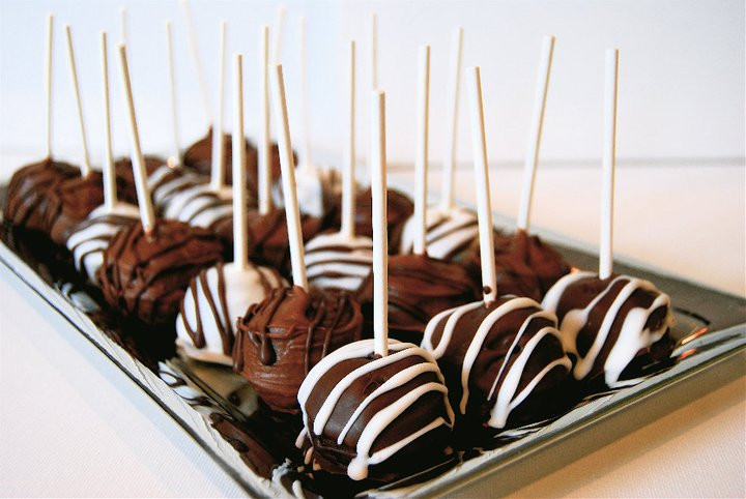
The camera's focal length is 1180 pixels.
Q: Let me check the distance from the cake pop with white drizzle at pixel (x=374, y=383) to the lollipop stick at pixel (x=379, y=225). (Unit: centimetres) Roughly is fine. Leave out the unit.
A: 4
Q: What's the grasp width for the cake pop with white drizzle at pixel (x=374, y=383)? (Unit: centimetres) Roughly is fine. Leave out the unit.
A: 4
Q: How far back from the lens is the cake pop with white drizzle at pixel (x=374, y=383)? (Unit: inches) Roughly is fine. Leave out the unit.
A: 13
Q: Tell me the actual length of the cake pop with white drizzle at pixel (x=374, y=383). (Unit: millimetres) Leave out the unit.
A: 109
